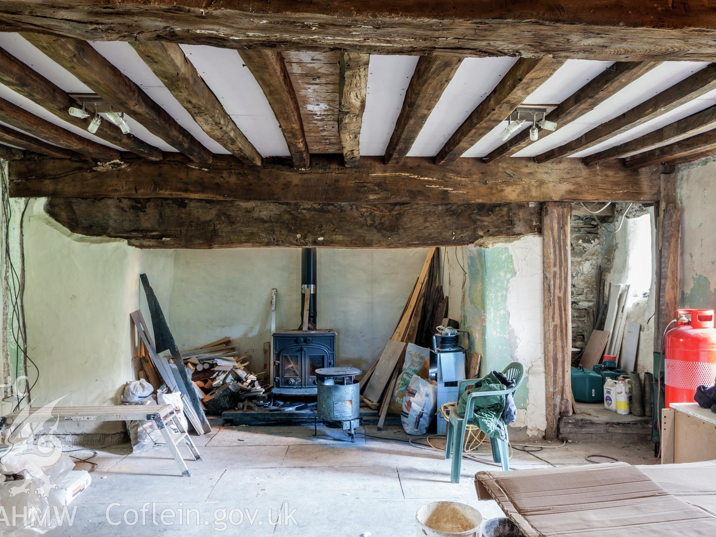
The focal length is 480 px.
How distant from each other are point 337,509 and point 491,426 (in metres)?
1.32

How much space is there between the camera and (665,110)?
254 centimetres

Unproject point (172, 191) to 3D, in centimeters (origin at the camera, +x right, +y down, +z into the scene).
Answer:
(-149, -62, 383)

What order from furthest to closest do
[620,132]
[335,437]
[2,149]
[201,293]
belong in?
[201,293]
[335,437]
[2,149]
[620,132]

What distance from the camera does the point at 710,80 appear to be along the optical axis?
2.16 meters

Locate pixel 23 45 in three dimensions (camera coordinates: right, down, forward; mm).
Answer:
(-1376, -916, 1960)

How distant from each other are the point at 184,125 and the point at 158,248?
2371mm

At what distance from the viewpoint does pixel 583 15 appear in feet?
4.52

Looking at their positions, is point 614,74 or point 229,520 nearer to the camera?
point 614,74

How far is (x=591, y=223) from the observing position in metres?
5.97

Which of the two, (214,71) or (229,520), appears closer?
(214,71)

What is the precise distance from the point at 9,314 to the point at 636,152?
5.13 meters

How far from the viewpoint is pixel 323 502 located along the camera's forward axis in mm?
3331

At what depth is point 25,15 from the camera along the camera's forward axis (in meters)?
1.30

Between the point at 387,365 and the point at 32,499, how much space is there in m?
3.95

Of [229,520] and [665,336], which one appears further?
[665,336]

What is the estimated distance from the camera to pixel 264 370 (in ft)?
22.6

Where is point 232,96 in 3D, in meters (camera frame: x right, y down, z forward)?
(-0.66, -0.90, 2.51)

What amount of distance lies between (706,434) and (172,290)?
628 cm

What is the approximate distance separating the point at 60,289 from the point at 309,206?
236cm

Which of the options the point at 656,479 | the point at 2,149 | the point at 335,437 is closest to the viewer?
the point at 656,479

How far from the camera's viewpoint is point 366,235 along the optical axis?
167 inches

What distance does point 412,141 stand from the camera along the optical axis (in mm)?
3063
